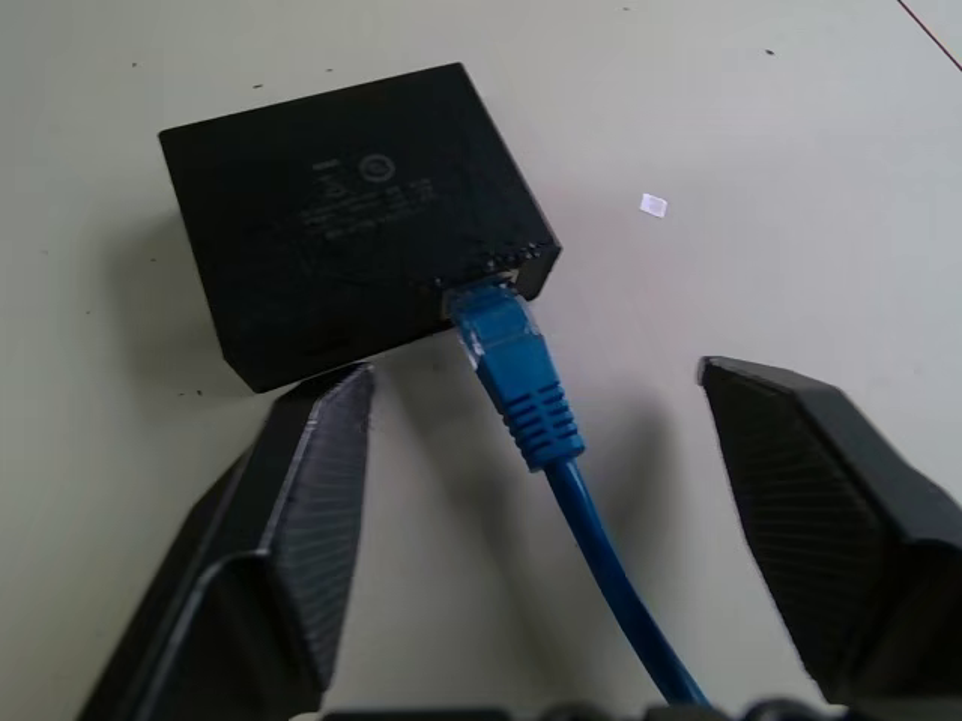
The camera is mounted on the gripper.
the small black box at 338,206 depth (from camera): 9.9 cm
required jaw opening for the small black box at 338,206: 5.6 cm
